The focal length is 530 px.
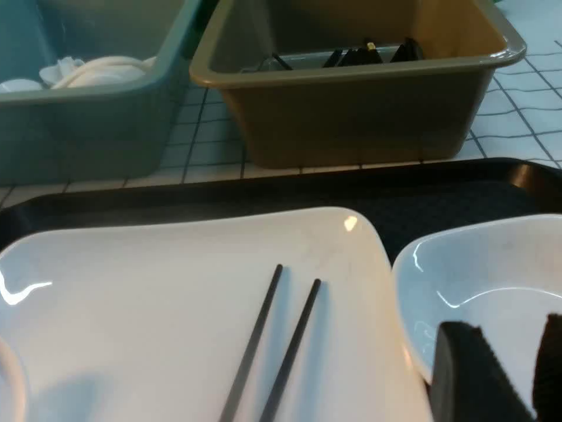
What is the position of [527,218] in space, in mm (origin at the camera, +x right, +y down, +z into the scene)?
(135, 4, 286)

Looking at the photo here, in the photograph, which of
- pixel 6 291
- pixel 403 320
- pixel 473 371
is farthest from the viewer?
pixel 6 291

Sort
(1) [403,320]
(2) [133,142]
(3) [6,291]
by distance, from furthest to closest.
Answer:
(2) [133,142]
(3) [6,291]
(1) [403,320]

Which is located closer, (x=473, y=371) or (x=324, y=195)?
(x=473, y=371)

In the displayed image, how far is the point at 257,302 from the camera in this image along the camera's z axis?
306 millimetres

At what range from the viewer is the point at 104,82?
490 mm

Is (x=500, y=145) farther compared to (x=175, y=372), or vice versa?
(x=500, y=145)

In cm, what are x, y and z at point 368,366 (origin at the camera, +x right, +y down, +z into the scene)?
(4.3, 7.7, 26.1)

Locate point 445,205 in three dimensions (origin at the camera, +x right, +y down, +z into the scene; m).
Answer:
(0.115, -0.004, 0.366)

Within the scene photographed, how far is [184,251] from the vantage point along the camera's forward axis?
339 mm

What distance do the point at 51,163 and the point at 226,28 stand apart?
0.18 meters

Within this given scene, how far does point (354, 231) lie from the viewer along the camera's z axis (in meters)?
0.31

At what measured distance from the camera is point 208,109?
21.09 inches

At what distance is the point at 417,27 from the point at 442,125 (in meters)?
0.24

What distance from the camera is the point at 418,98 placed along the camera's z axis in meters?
0.36

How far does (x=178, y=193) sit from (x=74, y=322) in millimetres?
125

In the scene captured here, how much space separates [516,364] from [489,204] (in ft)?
0.46

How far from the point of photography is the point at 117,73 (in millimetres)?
526

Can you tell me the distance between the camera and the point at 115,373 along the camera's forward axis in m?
0.28

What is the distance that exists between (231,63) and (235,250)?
0.19m

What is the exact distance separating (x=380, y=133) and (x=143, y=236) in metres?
0.18

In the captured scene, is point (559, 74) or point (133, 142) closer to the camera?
point (133, 142)

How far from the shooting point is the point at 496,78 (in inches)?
20.47
